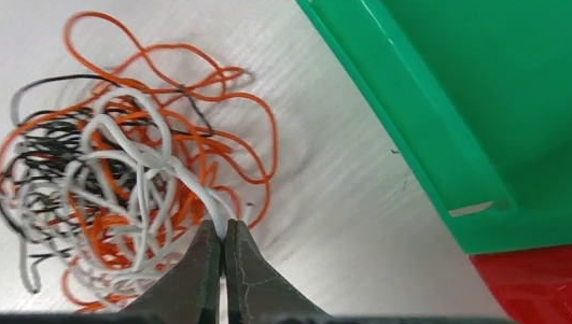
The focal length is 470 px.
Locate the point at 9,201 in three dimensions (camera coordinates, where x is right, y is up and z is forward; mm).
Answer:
(-131, -19, 205)

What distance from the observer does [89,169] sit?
7.18 inches

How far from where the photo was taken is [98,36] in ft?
0.724

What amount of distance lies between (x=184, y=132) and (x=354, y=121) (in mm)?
75

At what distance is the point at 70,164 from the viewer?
18.1cm

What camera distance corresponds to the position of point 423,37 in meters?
0.191

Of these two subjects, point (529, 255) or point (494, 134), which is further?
point (494, 134)

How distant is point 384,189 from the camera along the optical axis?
20.1 cm

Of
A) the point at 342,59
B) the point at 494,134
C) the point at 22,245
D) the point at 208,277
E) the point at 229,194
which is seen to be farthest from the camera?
the point at 22,245

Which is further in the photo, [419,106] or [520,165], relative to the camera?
[520,165]

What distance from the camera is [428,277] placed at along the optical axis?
20.0 centimetres

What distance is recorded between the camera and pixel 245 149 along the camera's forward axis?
21.1 cm

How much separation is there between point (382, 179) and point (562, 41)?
8.0 cm

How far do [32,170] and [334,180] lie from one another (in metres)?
0.135

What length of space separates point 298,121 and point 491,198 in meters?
0.084

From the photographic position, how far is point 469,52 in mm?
188

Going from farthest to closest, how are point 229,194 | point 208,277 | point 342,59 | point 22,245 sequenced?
point 22,245, point 229,194, point 342,59, point 208,277

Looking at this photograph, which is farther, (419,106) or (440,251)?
(440,251)

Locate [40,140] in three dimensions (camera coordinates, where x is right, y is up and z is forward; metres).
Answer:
(-0.108, 0.010, 0.193)

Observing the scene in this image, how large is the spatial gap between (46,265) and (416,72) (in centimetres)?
20.9

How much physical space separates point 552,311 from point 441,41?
10.3 centimetres

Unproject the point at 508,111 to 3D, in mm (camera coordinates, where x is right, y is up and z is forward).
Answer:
(83, 19, 187)

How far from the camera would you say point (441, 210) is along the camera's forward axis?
167 millimetres
